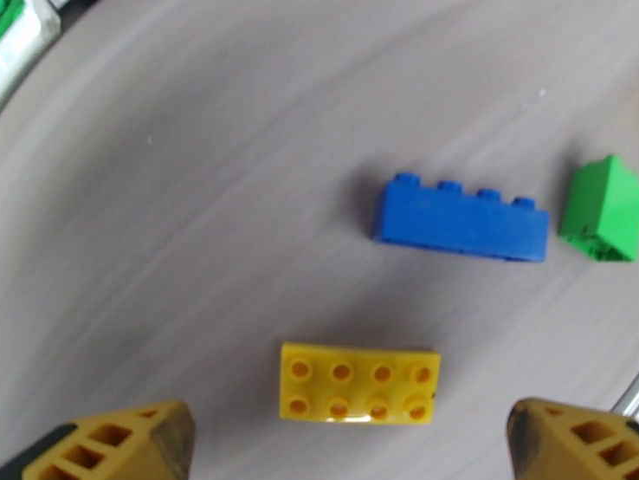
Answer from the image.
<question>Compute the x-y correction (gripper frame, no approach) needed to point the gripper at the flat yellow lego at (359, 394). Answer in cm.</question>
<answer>Right by 0.4 centimetres / down by 2.9 centimetres</answer>
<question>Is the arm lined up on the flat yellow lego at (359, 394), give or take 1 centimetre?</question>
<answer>No</answer>
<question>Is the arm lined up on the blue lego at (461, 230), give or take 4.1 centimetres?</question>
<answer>No</answer>
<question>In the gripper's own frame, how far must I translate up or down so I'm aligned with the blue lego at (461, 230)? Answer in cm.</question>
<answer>Up by 3.6 centimetres</answer>
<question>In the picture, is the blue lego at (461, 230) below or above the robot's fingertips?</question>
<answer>Above</answer>
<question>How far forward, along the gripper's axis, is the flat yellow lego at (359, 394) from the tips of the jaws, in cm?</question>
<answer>3.7 centimetres</answer>
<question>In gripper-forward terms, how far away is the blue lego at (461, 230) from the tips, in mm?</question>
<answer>51 millimetres</answer>
